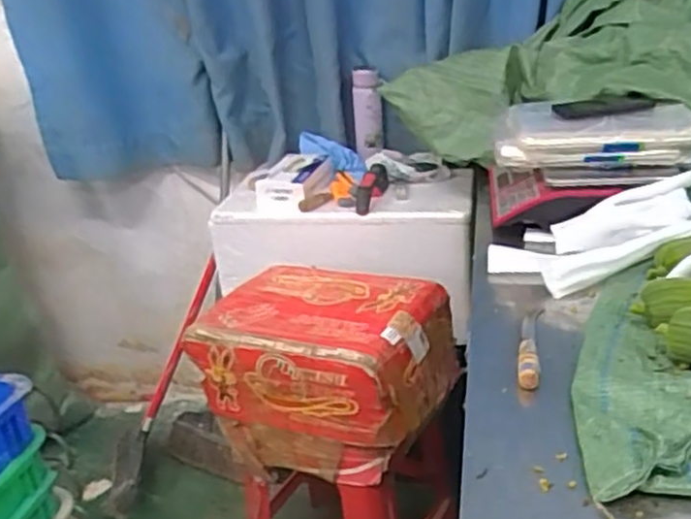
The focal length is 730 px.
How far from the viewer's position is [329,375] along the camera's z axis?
120.0 cm

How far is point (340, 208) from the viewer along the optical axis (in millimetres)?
1547

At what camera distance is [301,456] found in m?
1.32

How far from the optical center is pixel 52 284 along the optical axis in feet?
7.05

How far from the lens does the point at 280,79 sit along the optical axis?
1746 mm

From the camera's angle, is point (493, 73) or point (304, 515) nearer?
point (493, 73)

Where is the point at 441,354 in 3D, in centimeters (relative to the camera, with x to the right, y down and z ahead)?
(18.2, 17.9, 134.6)

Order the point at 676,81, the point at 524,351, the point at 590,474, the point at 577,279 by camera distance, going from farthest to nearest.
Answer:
the point at 676,81
the point at 577,279
the point at 524,351
the point at 590,474

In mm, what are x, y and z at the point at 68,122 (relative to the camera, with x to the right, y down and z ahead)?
(-608, -300, 1779)

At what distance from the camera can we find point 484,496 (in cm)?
65.0

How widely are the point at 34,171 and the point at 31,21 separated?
44.2 cm

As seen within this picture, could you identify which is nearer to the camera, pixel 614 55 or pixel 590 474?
pixel 590 474

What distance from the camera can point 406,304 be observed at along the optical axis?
133.2 centimetres

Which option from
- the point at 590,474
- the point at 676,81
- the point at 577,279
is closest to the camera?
the point at 590,474

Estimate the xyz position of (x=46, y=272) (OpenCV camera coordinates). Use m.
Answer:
(-0.803, 0.043, 2.143)

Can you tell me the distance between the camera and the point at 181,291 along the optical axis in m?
2.09

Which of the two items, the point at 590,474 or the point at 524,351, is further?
the point at 524,351

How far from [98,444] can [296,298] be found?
1018 millimetres

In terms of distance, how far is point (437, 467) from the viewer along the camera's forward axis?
5.299 feet

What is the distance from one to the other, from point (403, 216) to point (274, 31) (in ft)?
1.60

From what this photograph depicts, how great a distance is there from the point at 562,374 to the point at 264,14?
3.634ft

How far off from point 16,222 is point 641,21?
1635 millimetres

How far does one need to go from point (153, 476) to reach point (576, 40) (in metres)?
1.47
